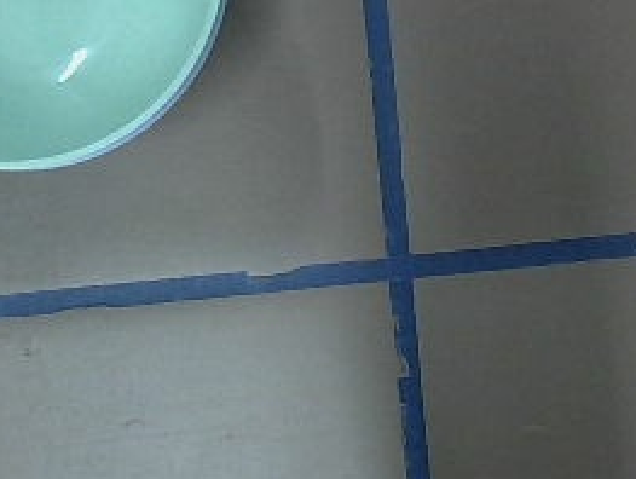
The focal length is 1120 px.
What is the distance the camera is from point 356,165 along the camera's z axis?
1.538 ft

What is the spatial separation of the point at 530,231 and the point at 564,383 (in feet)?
0.218

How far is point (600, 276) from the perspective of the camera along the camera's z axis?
46.9 cm

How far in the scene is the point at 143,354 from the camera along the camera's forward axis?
0.476 metres

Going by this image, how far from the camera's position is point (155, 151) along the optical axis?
470 millimetres

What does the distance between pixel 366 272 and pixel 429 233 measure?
31 mm

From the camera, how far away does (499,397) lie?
0.473m

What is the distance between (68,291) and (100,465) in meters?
0.076

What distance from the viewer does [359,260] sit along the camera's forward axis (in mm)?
471

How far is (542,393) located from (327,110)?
0.492ft

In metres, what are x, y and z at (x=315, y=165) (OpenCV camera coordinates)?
(-0.001, -0.031, 0.469)

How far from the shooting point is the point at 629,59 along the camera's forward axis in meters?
0.464

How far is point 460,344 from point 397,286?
0.119ft

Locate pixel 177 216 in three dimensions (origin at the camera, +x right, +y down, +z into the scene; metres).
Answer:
(-0.059, -0.010, 0.472)

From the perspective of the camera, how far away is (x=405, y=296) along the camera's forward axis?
47.2 cm

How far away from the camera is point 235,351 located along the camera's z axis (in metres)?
0.475

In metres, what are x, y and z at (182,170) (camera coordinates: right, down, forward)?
(-0.057, -0.029, 0.471)

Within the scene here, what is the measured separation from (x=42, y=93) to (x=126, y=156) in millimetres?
42
